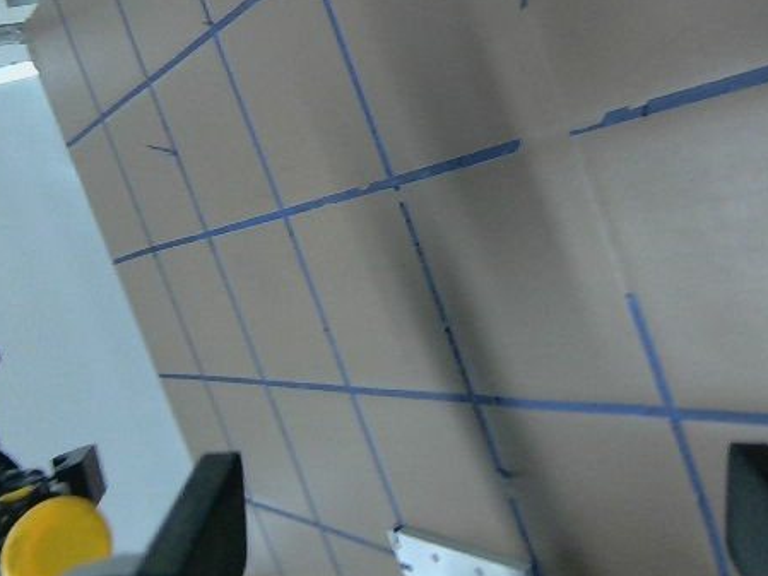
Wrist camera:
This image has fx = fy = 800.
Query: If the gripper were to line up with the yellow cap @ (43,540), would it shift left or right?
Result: Left.
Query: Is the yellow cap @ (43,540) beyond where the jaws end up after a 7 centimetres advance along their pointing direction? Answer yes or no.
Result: Yes.
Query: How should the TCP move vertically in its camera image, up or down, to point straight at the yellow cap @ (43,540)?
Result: Down.
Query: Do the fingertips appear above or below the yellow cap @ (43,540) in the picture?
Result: Above.
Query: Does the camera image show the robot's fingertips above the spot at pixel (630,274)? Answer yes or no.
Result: No.
